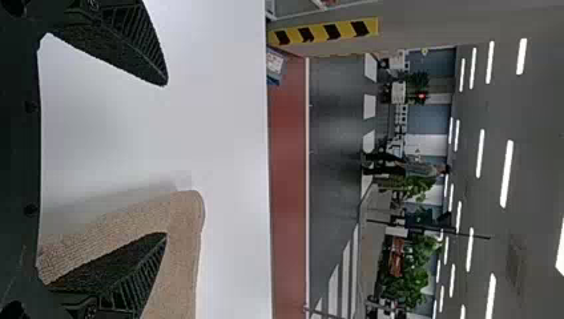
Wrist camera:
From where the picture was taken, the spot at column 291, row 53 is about 2.73 m away.
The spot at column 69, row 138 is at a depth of 0.23 m.
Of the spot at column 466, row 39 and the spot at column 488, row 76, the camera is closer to the spot at column 466, row 39.
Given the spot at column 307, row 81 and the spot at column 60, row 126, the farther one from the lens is the spot at column 307, row 81.
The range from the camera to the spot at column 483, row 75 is 7.83 m.
